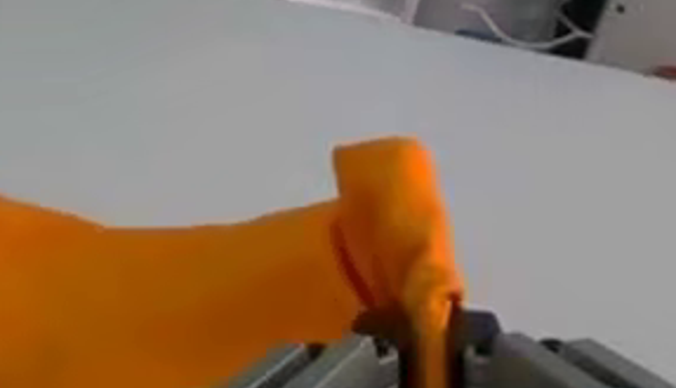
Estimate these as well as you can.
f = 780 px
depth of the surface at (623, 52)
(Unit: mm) Depth: 2038 millimeters.
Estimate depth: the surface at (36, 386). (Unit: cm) 26.3 centimeters, roughly.
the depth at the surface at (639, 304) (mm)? Somewhere near 367 millimeters.
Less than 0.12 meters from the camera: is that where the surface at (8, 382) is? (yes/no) No.
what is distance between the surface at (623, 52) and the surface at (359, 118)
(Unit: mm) It's about 1792 millimeters.
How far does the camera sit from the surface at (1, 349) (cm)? Roughly 27.1 centimeters from the viewpoint.
